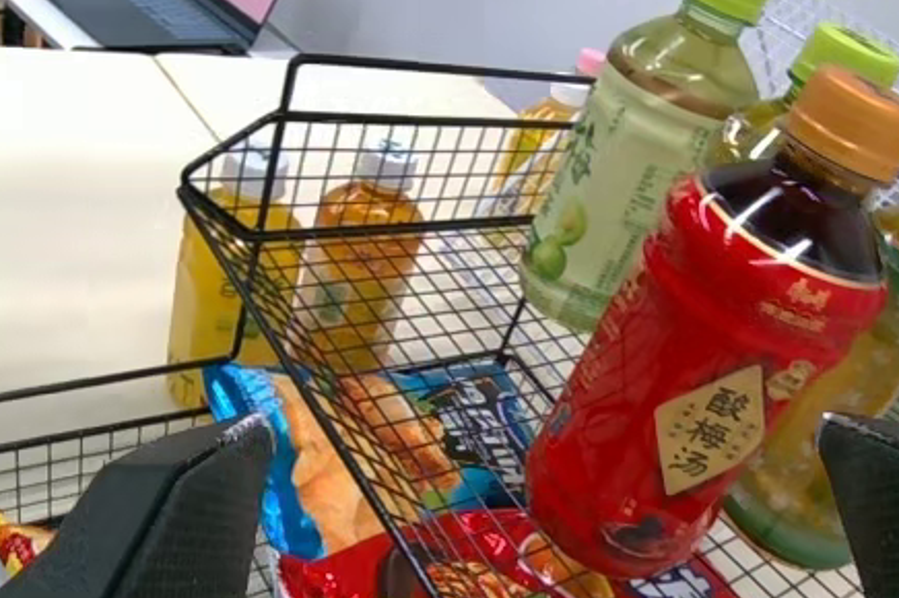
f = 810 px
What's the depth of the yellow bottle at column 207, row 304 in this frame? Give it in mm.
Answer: 404 mm
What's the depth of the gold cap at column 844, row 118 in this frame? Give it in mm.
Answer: 186 mm
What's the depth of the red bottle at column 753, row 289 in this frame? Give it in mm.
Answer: 185 mm
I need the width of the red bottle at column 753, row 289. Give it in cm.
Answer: 5.1 cm
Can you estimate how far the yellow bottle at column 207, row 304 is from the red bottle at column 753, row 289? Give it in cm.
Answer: 29.9 cm
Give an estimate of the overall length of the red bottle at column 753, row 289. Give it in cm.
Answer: 15.9 cm
